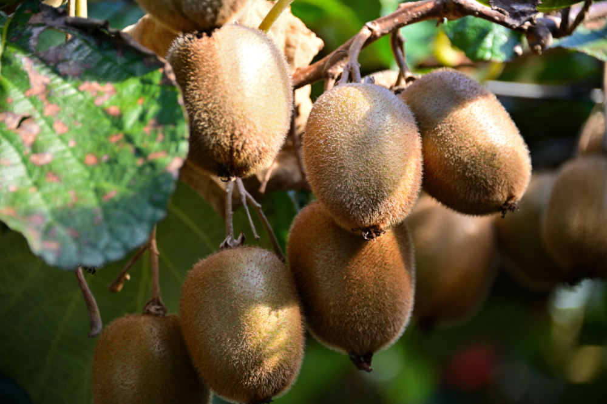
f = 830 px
the thin twig at (154, 266) len (inches): 1.4
the hairy brown kiwi fruit at (351, 284) width across (inches): 1.9
the green leaf at (482, 39) observed depth (inches): 16.9
